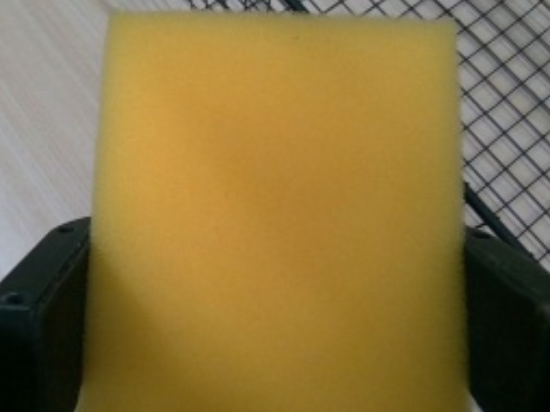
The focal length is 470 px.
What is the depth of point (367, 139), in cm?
8.4
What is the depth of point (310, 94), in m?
0.084
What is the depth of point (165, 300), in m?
0.080
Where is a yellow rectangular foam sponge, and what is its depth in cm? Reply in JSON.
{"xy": [278, 243], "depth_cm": 8.1}
